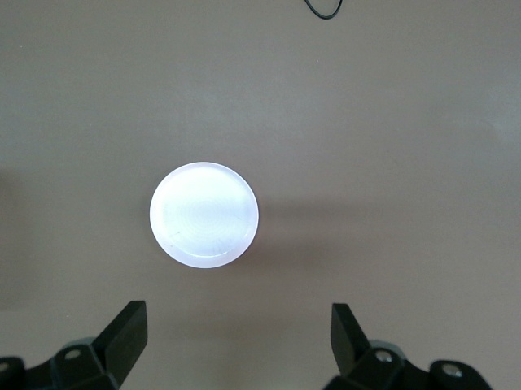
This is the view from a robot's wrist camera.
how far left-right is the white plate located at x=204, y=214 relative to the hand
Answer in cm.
left by 8.6 cm

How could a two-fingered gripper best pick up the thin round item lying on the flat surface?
Pinch it gently by its rim

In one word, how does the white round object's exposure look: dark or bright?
Bright

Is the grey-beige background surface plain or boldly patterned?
Plain, with soft shadows

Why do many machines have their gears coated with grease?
Grease reduces friction and wear between the gear teeth.

